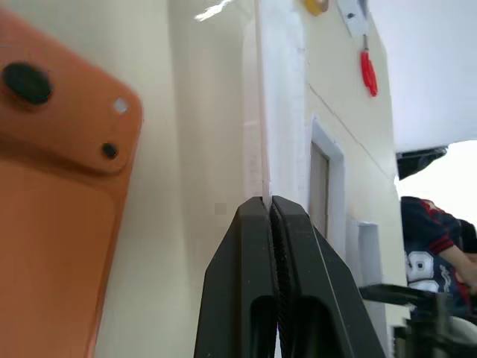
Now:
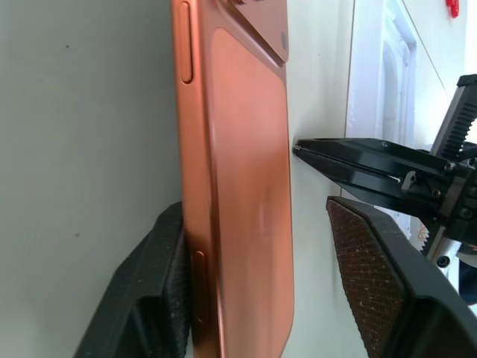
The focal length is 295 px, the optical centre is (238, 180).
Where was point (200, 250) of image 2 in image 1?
out of view
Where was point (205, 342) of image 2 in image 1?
out of view
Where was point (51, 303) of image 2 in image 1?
out of view
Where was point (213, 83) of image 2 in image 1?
out of view
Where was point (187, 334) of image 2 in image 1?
on the gripper
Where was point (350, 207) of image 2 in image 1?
on the gripper
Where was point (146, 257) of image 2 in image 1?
on the gripper
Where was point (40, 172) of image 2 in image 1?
out of view
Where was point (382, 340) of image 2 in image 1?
on the gripper
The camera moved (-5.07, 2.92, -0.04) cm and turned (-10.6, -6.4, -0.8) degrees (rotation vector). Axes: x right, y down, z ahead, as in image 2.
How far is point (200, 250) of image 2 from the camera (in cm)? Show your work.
In image 1: out of view, so can't triangulate
Depth by eye ≈ 7.1 cm
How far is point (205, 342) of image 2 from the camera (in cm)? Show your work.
In image 1: out of view, so can't triangulate
Depth by eye ≈ 7.4 cm
